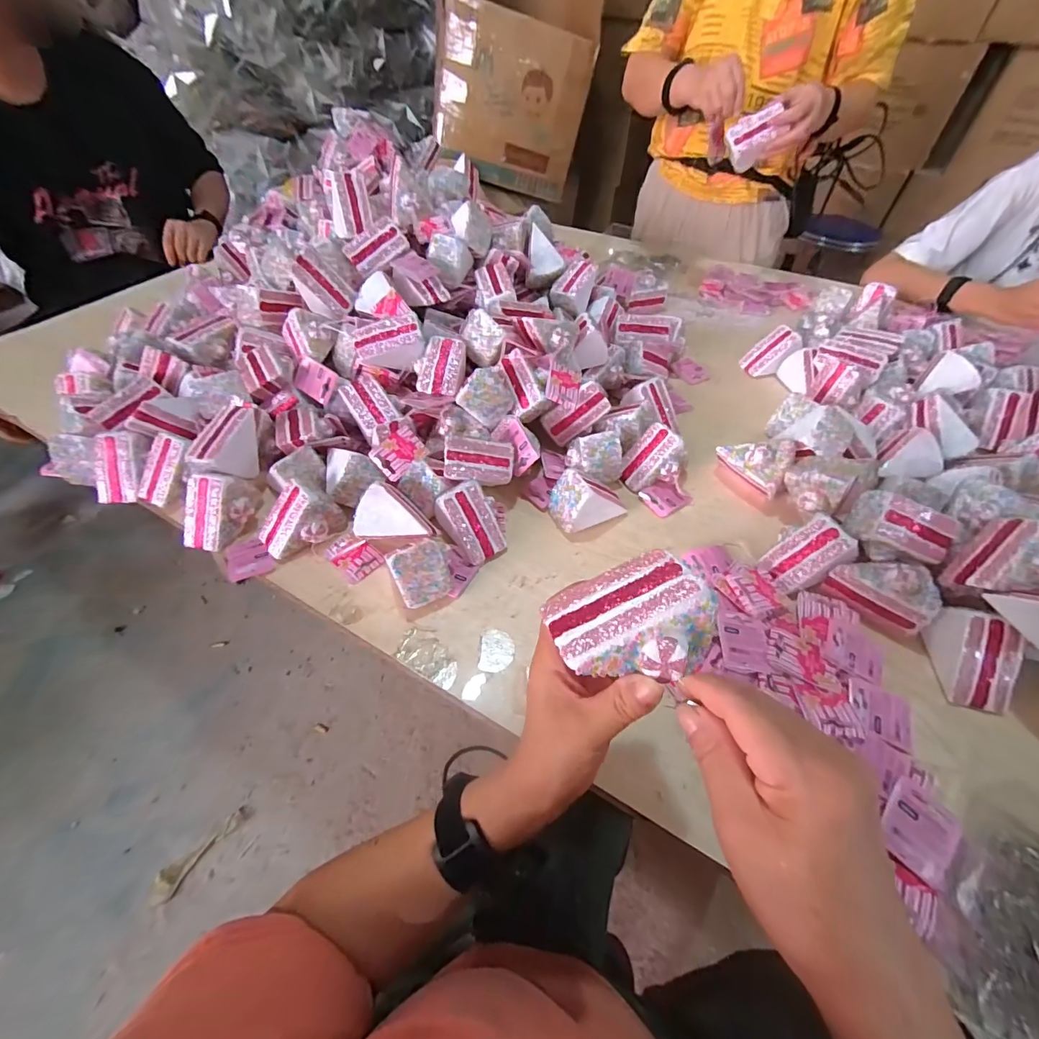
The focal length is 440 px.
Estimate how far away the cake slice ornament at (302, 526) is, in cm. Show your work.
Edges: (259, 540), (331, 499)
Real size: about 9.5 cm
Size in the image = sqrt((331 - 259)^2 + (540 - 499)^2) = 83 px
Depth = focal length * real size / size in the image = 440 * 9.5 / 83 = 50.4 cm
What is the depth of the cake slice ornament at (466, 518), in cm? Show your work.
Edges: (444, 491), (494, 558)
Real size: about 9.6 cm
Size in the image = sqrt((494 - 444)^2 + (558 - 491)^2) = 84 px
Depth = focal length * real size / size in the image = 440 * 9.6 / 84 = 50.3 cm
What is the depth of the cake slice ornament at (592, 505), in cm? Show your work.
Edges: (562, 472), (625, 513)
Real size: about 9.1 cm
Size in the image = sqrt((625 - 562)^2 + (513 - 472)^2) = 75 px
Depth = focal length * real size / size in the image = 440 * 9.1 / 75 = 53.4 cm
